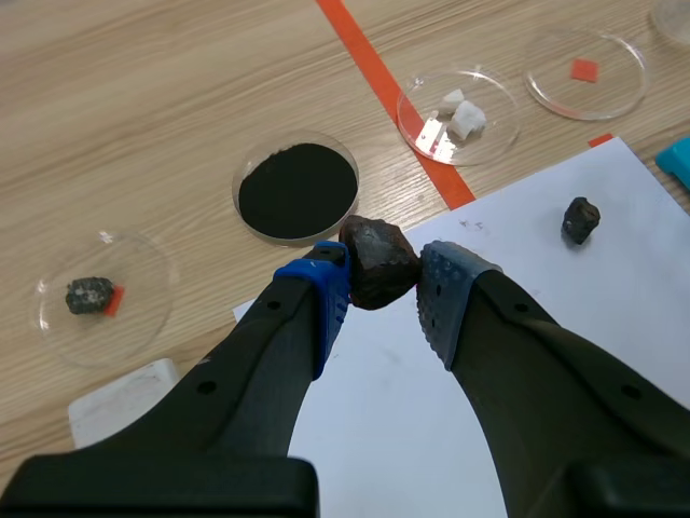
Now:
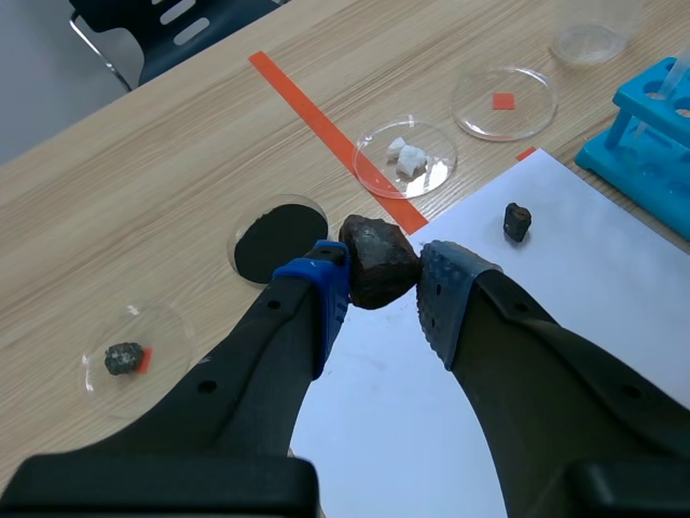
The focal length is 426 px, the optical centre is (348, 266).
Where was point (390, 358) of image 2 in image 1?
[410, 353]
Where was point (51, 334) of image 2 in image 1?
[1, 247]
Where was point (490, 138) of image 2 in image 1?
[562, 112]
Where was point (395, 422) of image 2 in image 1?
[405, 428]
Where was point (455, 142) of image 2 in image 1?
[520, 109]
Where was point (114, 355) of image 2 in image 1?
[79, 292]
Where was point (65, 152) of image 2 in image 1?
[39, 21]
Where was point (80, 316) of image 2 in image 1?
[40, 232]
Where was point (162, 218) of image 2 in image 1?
[155, 130]
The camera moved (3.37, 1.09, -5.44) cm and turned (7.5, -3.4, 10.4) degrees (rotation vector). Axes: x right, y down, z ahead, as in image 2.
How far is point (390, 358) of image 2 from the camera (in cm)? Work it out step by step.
In image 1: (410, 353)
Lens distortion: small
Without the rotation = (410, 353) rotated by (-7.5, 3.4, -10.4) degrees = (459, 398)
Shift in x = 459 - 390 = 69 px
Pixels from centre = 459 - 348 = 111 px
Depth = (focal length · move right - pixels from centre · move ahead) / shift = (426 · 3.37 - 111 · (-5.44)) / 69 = (1435.62 - (-603.84)) / 69 = 2039.46 / 69 = 29.6 cm
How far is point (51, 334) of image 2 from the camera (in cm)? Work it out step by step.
In image 1: (1, 247)
Lens distortion: small
Without the rotation = (1, 247) rotated by (-7.5, 3.4, -10.4) degrees = (44, 361)
Shift in y = 361 - 334 = 27 px
Pixels from centre = 361 - 266 = 95 px
Depth = (focal length · move down - pixels from centre · move ahead) / shift = (426 · 1.09 - 95 · (-5.44)) / 27 = (464.34 - (-516.8)) / 27 = 981.14 / 27 = 36.3 cm
